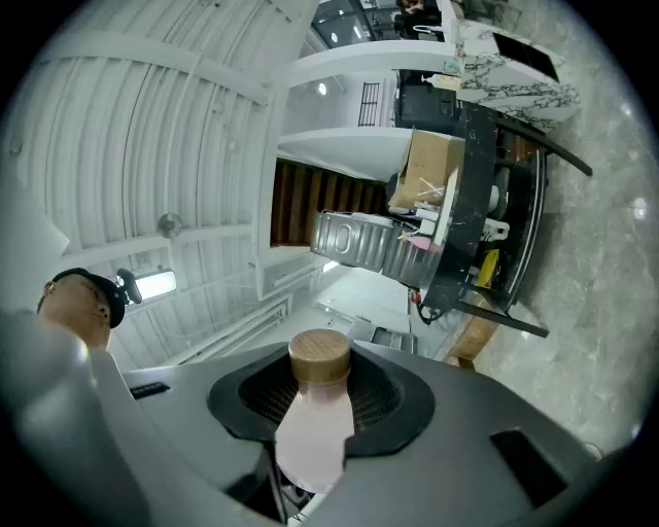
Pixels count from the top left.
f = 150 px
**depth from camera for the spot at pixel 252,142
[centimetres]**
154.5 centimetres.

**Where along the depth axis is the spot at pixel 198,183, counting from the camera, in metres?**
It's about 1.234 metres away.

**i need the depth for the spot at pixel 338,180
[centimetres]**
I'd say 243.4 centimetres.

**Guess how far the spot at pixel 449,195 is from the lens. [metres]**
It's roughly 0.717 metres from the lens.

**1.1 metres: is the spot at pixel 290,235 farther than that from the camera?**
yes

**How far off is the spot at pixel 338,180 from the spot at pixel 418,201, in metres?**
My estimate is 1.788 metres.

